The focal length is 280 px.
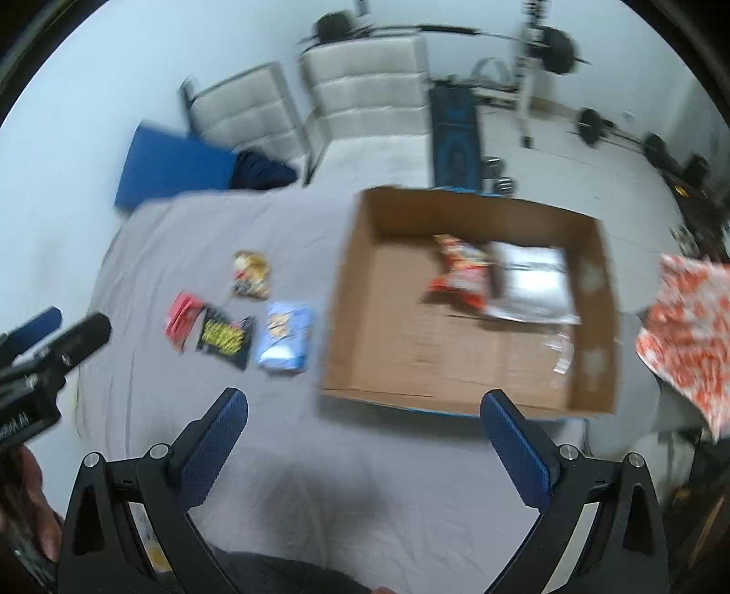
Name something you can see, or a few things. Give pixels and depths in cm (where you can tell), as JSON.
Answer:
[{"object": "white pouch", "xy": [531, 281], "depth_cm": 30.8}, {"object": "weight bench", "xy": [453, 133], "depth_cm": 122.7}, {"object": "open cardboard box", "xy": [588, 357], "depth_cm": 28.1}, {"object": "orange snack bag", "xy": [461, 270], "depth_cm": 34.2}, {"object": "orange-patterned cloth", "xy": [688, 320]}, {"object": "grey-covered table", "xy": [319, 479], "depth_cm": 33.7}]

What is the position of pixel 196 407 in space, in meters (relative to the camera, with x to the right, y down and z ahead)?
(-0.287, 0.168, 0.400)

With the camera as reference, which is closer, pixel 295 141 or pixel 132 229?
pixel 132 229

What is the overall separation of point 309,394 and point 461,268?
0.27 metres

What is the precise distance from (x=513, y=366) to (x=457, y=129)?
1394 millimetres

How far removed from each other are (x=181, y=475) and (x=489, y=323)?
0.38 metres

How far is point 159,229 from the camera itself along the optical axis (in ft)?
1.81

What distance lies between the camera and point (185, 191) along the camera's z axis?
74.6cm

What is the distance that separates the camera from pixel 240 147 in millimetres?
925

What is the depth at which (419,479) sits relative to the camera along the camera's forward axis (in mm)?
317

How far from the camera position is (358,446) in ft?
1.13

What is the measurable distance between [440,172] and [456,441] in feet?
4.12

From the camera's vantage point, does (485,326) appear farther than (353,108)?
No

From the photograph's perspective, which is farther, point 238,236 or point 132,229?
point 132,229

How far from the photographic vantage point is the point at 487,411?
0.330 ft

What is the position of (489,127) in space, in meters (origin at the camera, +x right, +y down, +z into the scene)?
(0.816, -1.184, 1.421)

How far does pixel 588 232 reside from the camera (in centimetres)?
29.5

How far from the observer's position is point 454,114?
1.25m
